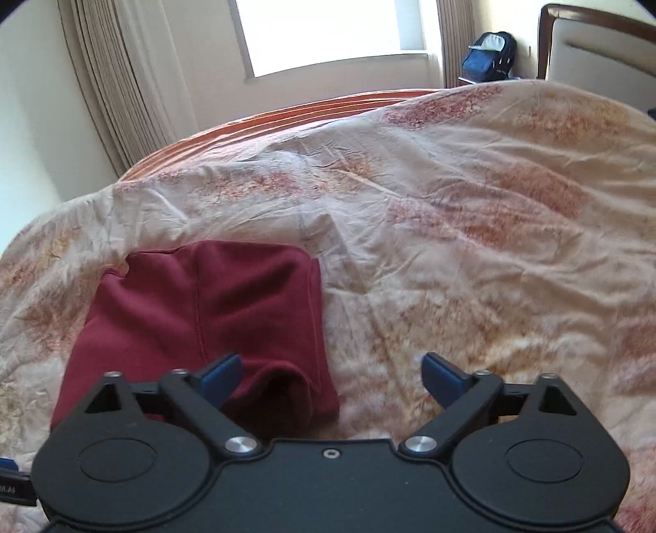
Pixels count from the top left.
Query: How far away does point <272, 285> sit from the point where this was shot?
[A] 0.151 m [B] 0.233 m
Result: [B]
Query: What's the depth to point <291, 71>?
[A] 1.997 m [B] 1.394 m [C] 0.680 m [D] 0.974 m
Result: [A]
Query: What's the camera's distance to point <434, 429>?
[A] 0.031 m [B] 0.123 m [C] 0.062 m
Result: [C]
Query: Depth reading at point <193, 175>?
[A] 1.363 m [B] 0.446 m [C] 0.780 m
Result: [B]
Query: Camera-wise, point <468, 262> or point <376, 213>, which is closer?
[A] point <468, 262> [B] point <376, 213>
Result: [A]
Query: does point <308, 356> exceed 0.4 m in distance from the camera
[A] Yes [B] No
Result: [B]
